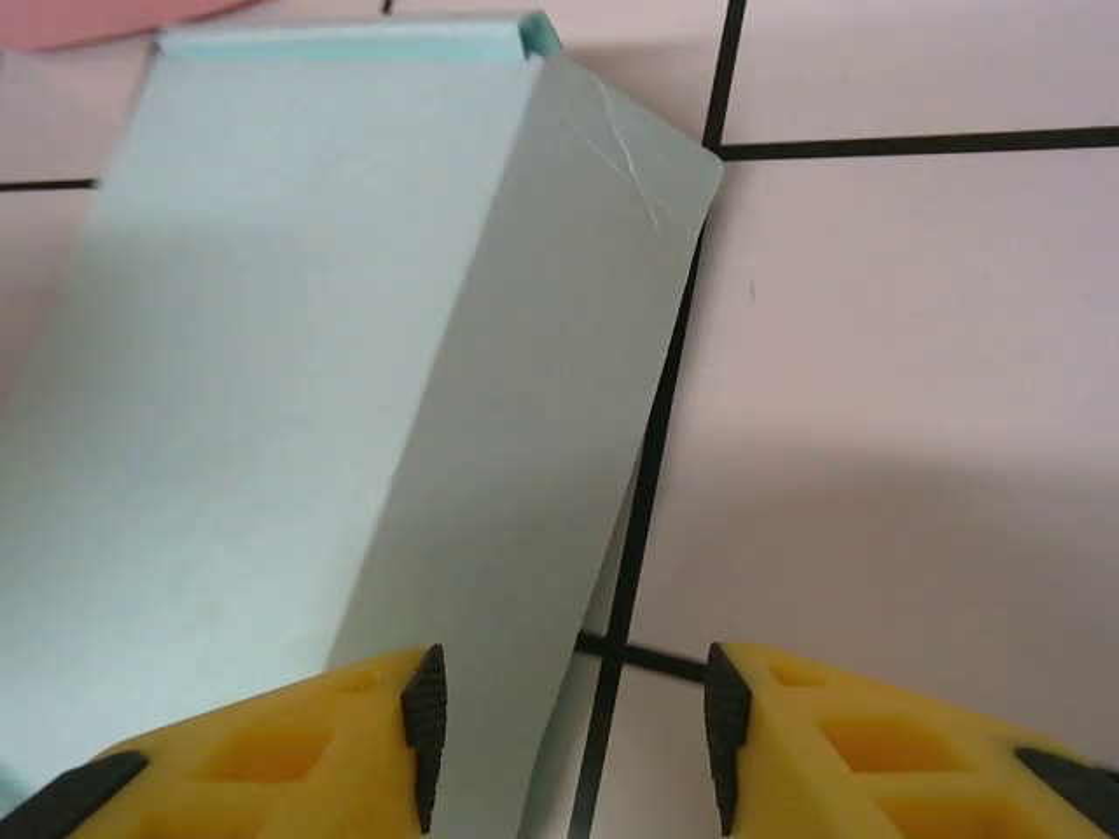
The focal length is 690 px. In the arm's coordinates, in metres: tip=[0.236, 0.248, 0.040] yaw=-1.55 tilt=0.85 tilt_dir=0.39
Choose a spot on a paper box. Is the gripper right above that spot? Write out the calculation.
Paper box: at (324, 423)
Going straight down, the gripper lands at: (643, 673)
Gap right in the image ≈ -0.038 m
Gap up in the image ≈ 0.040 m
Image right, in the arm's axes = (cos(yaw), sin(yaw)) = (cos(-1.55), sin(-1.55)) = (0.021, -1.000)
Image up, in the arm's axes = (-sin(yaw), cos(yaw)) = (1.000, 0.021)
Move = gap right × image right + gap up × image up = -0.038 × (0.021, -1.000) + 0.040 × (1.000, 0.021) = (0.039, 0.039) m
New position = tip + move = (0.236, 0.248) + (0.039, 0.039) = (0.275, 0.287) m
Length of the move = √(0.039² + 0.039²) = 0.055 m
Lined up (within 0.02 m)? 0.055 ≥ 0.02, so no
